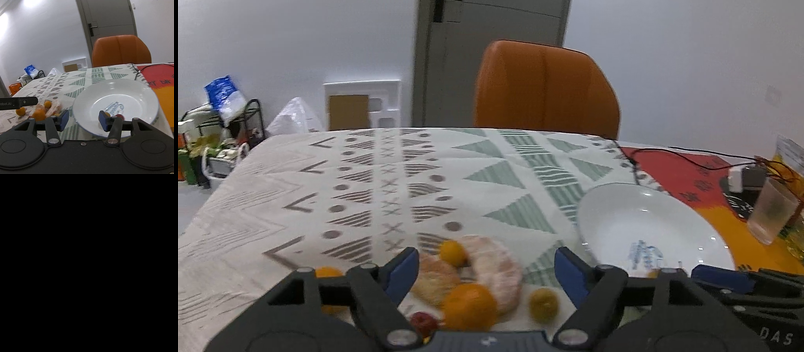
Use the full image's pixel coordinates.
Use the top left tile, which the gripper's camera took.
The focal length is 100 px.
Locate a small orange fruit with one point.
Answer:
[107,115]

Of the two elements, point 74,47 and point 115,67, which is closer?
point 115,67

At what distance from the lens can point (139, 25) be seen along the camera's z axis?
1.172m

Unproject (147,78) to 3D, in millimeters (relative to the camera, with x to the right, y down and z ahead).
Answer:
(250, -35, 356)

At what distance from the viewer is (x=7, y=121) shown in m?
0.278

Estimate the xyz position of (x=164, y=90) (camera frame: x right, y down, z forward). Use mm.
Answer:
(262, 11, 264)

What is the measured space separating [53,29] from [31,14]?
0.645 meters

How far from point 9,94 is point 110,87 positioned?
302.9 cm

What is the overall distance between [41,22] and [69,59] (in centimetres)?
92.4

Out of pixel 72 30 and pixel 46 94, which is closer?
pixel 46 94

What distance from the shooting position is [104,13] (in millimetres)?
1302

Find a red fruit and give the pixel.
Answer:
(120, 116)

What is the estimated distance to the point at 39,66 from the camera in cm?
189.3

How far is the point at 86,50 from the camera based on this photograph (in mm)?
1659

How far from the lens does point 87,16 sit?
53.55 inches

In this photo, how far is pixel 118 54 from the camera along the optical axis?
0.747m

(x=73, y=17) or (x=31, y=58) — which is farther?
(x=31, y=58)

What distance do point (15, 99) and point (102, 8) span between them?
1767 millimetres

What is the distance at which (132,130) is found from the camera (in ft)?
0.230
